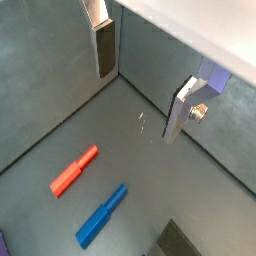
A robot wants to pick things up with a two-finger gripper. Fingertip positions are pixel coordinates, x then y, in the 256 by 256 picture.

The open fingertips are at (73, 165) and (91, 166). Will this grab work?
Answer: No

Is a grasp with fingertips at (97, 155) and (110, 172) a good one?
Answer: No

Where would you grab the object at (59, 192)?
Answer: [[71, 162], [83, 180]]

